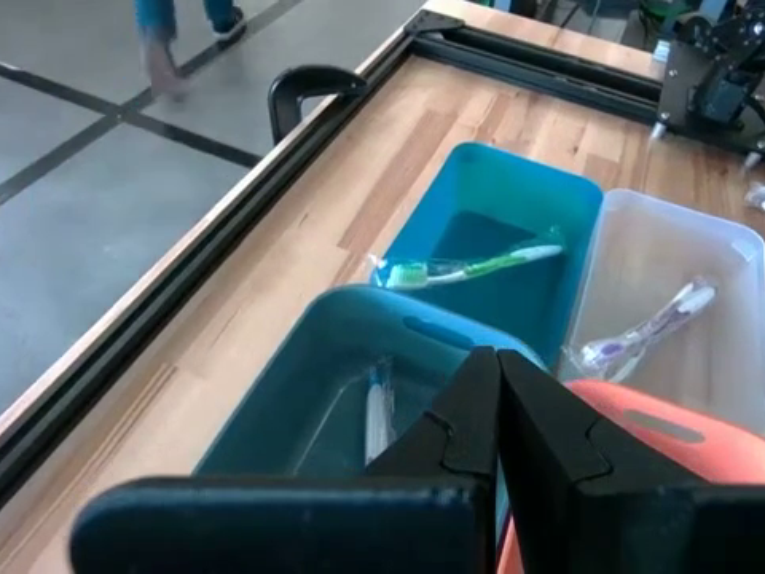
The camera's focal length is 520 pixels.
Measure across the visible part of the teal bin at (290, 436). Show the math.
Physical size ≈ 15.3 cm
Edges: (196, 469), (455, 315)
Size in the image = √((455 - 196)² + (469 - 315)²) = 301 px
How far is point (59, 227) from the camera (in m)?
1.48
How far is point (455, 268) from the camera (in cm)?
36.8
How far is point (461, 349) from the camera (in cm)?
31.4
